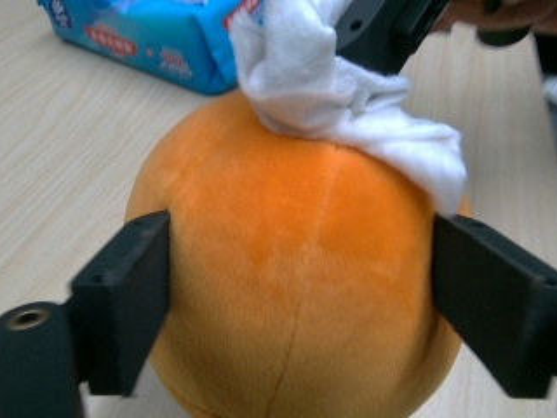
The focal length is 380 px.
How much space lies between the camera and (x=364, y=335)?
0.076m

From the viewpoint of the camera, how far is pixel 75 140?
0.262 metres

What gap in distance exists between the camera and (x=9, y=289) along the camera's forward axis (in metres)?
0.187

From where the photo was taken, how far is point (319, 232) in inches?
2.93

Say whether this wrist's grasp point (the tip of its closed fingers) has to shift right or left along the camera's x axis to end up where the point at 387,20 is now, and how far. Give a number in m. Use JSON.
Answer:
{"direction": "right", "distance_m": 0.020}

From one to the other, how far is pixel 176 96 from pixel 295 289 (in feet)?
0.849

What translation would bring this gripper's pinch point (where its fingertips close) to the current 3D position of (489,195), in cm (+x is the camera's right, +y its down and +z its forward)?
(12.1, -1.5, 11.7)

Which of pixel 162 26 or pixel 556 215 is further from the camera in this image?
pixel 162 26

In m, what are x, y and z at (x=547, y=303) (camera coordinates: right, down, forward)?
(0.044, 0.016, 0.063)

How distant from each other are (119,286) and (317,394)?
0.045 metres

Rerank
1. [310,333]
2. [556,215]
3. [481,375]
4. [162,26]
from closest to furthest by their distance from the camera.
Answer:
[310,333]
[481,375]
[556,215]
[162,26]

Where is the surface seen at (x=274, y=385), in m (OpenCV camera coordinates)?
(-0.001, 0.035, 0.075)

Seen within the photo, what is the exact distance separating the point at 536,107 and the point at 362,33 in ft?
0.884

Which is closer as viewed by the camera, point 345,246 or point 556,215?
point 345,246

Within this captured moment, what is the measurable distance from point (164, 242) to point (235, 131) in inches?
1.18

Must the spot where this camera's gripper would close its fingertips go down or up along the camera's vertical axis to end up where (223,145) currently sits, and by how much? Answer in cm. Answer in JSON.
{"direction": "up", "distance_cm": 2.2}

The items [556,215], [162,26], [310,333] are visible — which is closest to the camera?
[310,333]

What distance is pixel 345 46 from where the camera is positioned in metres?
0.088

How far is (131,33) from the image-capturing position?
28.6 centimetres

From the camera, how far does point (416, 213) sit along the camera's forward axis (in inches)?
3.33

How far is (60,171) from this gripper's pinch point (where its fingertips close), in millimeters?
199

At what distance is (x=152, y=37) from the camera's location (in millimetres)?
277

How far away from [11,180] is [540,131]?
0.361 meters

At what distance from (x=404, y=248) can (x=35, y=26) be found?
0.444 meters

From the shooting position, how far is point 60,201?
0.226 m

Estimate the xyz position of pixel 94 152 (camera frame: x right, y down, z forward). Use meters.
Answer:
(-0.125, -0.039, 0.254)

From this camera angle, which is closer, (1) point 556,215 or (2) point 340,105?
(2) point 340,105
